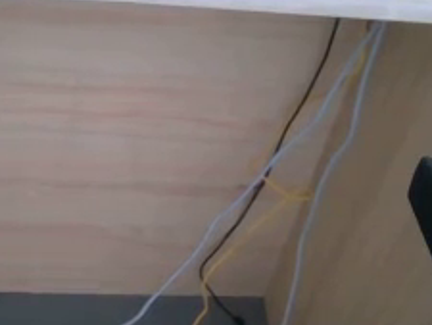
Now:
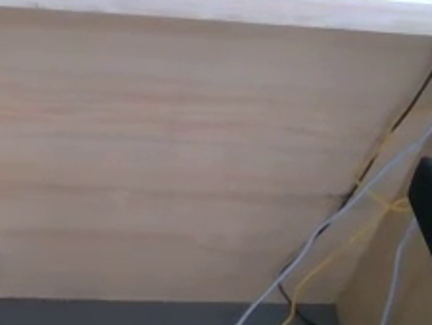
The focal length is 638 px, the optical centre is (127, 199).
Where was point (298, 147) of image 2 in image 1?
[200, 136]
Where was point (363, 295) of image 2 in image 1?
[282, 286]
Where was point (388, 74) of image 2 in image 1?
[280, 62]
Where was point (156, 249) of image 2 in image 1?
[73, 240]
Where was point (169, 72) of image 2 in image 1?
[58, 61]
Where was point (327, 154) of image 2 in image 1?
[230, 144]
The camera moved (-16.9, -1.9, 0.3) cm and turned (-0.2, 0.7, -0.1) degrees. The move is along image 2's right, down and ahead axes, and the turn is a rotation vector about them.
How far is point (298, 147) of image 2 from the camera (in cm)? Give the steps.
Match in image 1: (200, 136)
Lens distortion: small
Without the rotation = (200, 136) rotated by (0.2, -0.7, 0.1) degrees = (192, 134)
Parallax in x = 192 − 298 = -106 px
Pixels from centre = 192 − 127 = 65 px
Depth = (focal length × move right − pixels from centre × move ahead) / parallax = (638 × (-16.9) − 65 × 0.3) / (-106) = (-10782.2 − 19.5) / (-106) = -10801.7 / (-106) = 101.9 cm
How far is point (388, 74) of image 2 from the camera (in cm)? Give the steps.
Match in image 1: (280, 62)
Lens distortion: small
Without the rotation = (280, 62) rotated by (0.2, -0.7, 0.1) degrees = (272, 60)
Parallax in x = 272 − 388 = -116 px
Pixels from centre = 272 − 127 = 145 px
Depth = (focal length × move right − pixels from centre × move ahead) / parallax = (638 × (-16.9) − 145 × 0.3) / (-116) = (-10782.2 − 43.5) / (-116) = -10825.7 / (-116) = 93.3 cm
